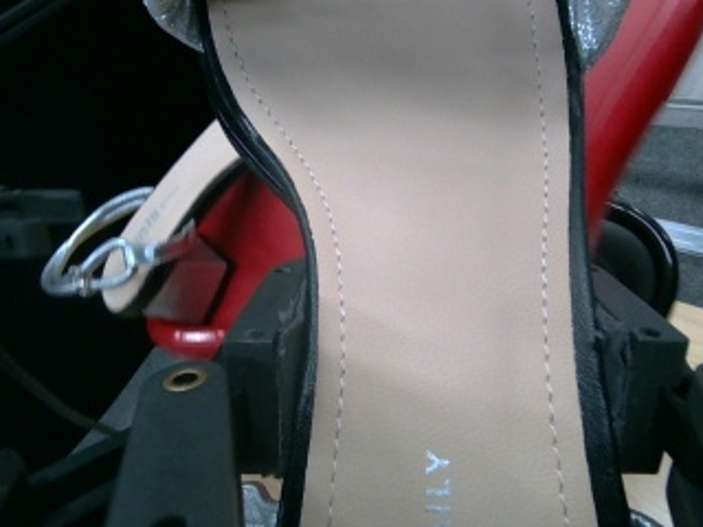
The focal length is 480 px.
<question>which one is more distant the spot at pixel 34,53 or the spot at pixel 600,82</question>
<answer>The spot at pixel 34,53</answer>
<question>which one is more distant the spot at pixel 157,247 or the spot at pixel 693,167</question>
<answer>The spot at pixel 693,167</answer>
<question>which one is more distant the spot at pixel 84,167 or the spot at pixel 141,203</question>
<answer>The spot at pixel 84,167</answer>
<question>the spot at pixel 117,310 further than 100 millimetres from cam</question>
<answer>Yep</answer>
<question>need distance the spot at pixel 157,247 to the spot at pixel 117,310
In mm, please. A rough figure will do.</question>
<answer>52 millimetres</answer>
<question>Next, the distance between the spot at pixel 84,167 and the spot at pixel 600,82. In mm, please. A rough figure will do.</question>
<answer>1244 millimetres</answer>
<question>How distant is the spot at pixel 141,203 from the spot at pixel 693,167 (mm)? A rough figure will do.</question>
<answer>1532 millimetres</answer>
